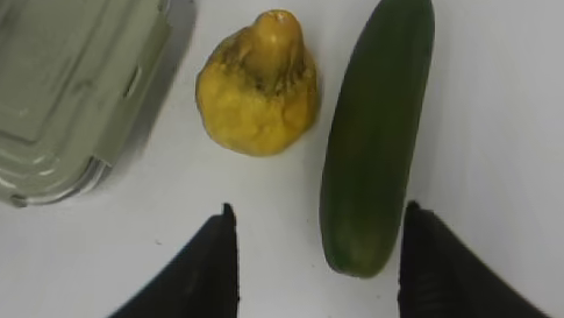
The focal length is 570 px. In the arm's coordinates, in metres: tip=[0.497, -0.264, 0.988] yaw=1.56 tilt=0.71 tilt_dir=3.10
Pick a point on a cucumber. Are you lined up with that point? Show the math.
Cucumber: at (380, 101)
Spot straight below the gripper: (304, 277)
Gap right in the picture ≈ 0.043 m
Gap up in the picture ≈ 0.091 m
Picture right, in the arm's axes = (cos(yaw), sin(yaw)) = (cos(1.56), sin(1.56)) = (0.011, 1.000)
Picture up, in the arm's axes = (-sin(yaw), cos(yaw)) = (-1.000, 0.011)
Move = gap right * picture right + gap up * picture up = 0.043 * (0.011, 1.000) + 0.091 * (-1.000, 0.011) = (-0.091, 0.044) m
New position = tip + move = (0.497, -0.264) + (-0.091, 0.044) = (0.406, -0.220) m
Distance to move = sqrt((-0.091)^2 + 0.044^2) = 0.101 m
Lined up (within 0.02 m)? 0.101 >= 0.02, so no
